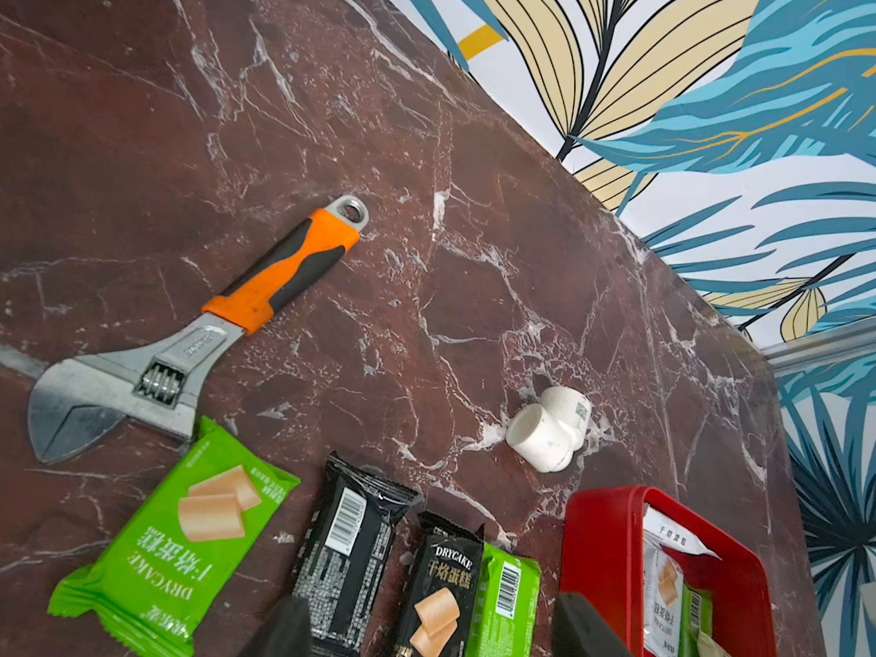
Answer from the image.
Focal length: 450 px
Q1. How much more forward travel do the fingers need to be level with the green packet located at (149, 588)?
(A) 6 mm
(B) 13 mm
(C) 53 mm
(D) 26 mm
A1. (C)

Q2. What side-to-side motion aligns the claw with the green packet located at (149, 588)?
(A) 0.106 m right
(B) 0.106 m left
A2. (B)

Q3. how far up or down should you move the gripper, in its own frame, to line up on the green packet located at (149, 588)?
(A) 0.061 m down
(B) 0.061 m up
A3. (A)

